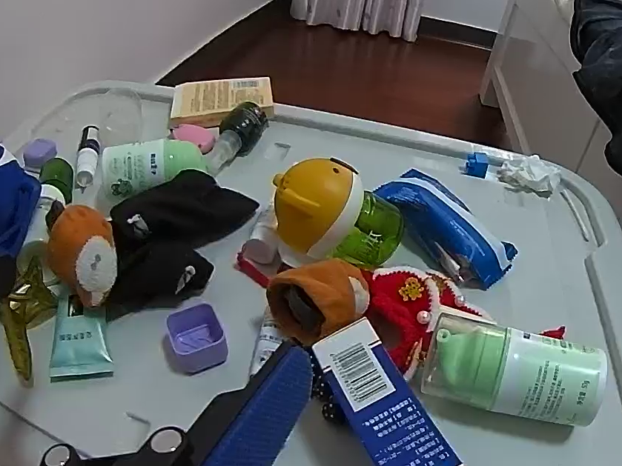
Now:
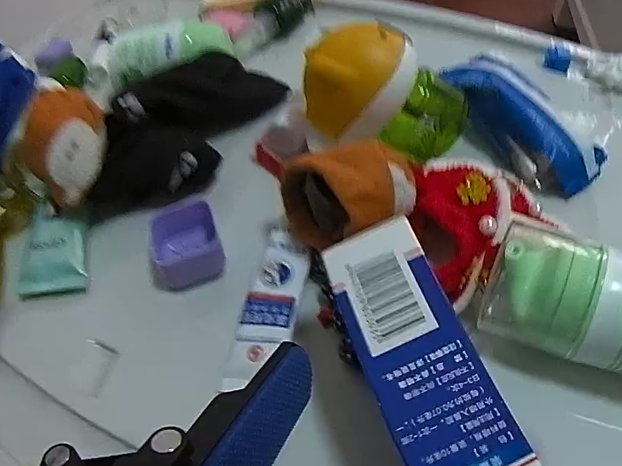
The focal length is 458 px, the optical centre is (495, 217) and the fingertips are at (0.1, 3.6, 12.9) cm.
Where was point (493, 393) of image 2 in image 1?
[434, 430]
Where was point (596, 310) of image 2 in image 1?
[503, 375]
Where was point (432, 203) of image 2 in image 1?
[381, 302]
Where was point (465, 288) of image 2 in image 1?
[410, 364]
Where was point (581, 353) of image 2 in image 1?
[497, 405]
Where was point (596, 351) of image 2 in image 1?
[507, 403]
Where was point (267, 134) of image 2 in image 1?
[245, 245]
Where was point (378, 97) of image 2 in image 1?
[335, 222]
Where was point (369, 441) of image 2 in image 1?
out of view
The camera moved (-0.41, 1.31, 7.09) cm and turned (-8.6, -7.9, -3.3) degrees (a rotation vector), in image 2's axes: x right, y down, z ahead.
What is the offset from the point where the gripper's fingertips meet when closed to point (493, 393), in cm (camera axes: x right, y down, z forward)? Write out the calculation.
Same point in image 1: (434, 430)
Lens distortion: too large to triangulate
Depth ≈ 10.9 cm
Right of the camera ≈ 0.0 cm
Down from the camera ≈ 4.4 cm
From the fingertips = (right, down, depth) − fingertips = (0.0, 4.4, 10.9) − (0.1, 3.6, 12.9) = (-0.1, 0.8, -2.0) cm
Is that point where the fingertips would close? yes
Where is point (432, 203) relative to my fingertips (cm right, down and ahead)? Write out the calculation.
Same point in image 1: (381, 302)
Lens distortion: too large to triangulate
Depth ≈ 20.0 cm
Right of the camera = (x − centre x) × depth / focal length = (432 − 495) × 20.0 / 458 = -2.8 cm
Down from the camera = (y − centre y) × depth / focal length = (203 − 217) × 20.0 / 458 = -0.6 cm
From the fingertips = (right, down, depth) − fingertips = (-2.8, -0.6, 20.0) − (0.1, 3.6, 12.9) = (-2.9, -4.2, 7.1) cm
Is that point where the fingertips would close? no
